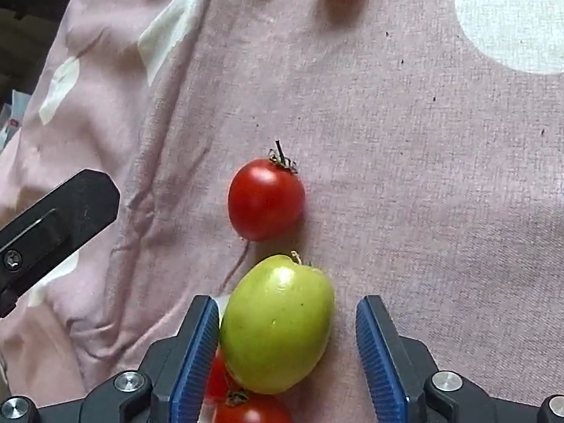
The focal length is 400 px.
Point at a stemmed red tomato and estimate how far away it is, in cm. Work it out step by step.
Pixel: (265, 199)
Opposite edges: (231, 223), (299, 176)
Size in pixels = √((299 - 231)² + (223 - 176)²) = 83 px
True size ≈ 3.0 cm
Depth = focal length × true size / size in pixels = 400 × 3.0 / 83 = 14.5 cm
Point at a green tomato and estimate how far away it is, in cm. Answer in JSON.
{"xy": [276, 328], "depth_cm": 11.3}
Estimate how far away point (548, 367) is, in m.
0.09
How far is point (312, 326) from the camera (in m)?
0.12
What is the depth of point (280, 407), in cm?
12.1
